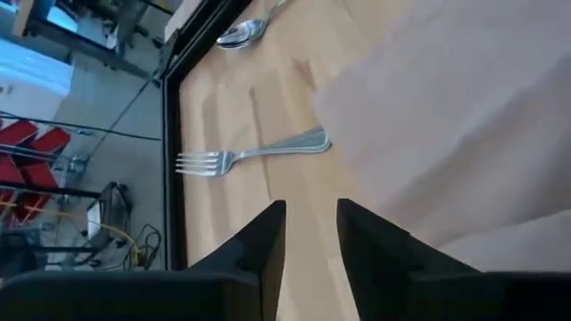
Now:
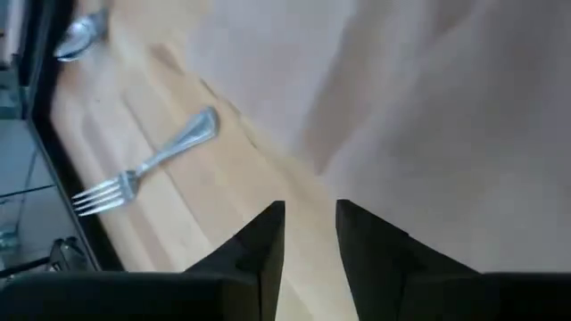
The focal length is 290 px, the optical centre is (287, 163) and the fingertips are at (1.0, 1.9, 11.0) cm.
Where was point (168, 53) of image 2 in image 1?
[308, 69]
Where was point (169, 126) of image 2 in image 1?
[284, 129]
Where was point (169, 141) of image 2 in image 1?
[278, 141]
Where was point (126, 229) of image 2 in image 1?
[203, 197]
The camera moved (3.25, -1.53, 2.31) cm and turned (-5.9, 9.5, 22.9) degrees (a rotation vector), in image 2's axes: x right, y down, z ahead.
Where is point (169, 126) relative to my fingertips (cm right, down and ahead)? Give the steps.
Same point in image 1: (284, 129)
Lens distortion: small
Corrected for the turn = (284, 129) rotated by (5.9, -9.5, -22.9) degrees = (217, 112)
Shift in x = 217 - 169 = 48 px
Pixels from centre = 217 - 287 = -70 px
Depth = (focal length · move right - pixels from centre · move ahead) / shift = (290 · 3.25 - (-70) · 2.31) / 48 = (942.5 - (-161.7)) / 48 = 1104.2 / 48 = 23.0 cm
Right of the camera = (x - centre x) · depth / focal length = (169 - 287) · 23.0 / 290 = -9.4 cm
Down from the camera = (y - centre y) · depth / focal length = (126 - 163) · 23.0 / 290 = -2.9 cm
Offset = (right, down, depth) - fingertips = (-9.4, -2.9, 23.0) - (1.0, 1.9, 11.0) = (-10.4, -4.8, 12.0) cm
Would closing now pinch that exact spot? no
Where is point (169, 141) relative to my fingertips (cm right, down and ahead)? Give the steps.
Same point in image 1: (278, 141)
Lens distortion: small
Corrected for the turn = (278, 141) rotated by (5.9, -9.5, -22.9) degrees = (216, 126)
Shift in x = 216 - 169 = 47 px
Pixels from centre = 216 - 287 = -71 px
Depth = (focal length · move right - pixels from centre · move ahead) / shift = (290 · 3.25 - (-71) · 2.31) / 47 = (942.5 - (-164.01)) / 47 = 1106.51 / 47 = 23.5 cm
Right of the camera = (x - centre x) · depth / focal length = (169 - 287) · 23.5 / 290 = -9.6 cm
Down from the camera = (y - centre y) · depth / focal length = (141 - 163) · 23.5 / 290 = -1.8 cm
Offset = (right, down, depth) - fingertips = (-9.6, -1.8, 23.5) - (1.0, 1.9, 11.0) = (-10.6, -3.7, 12.5) cm
Would closing now pinch that exact spot? no
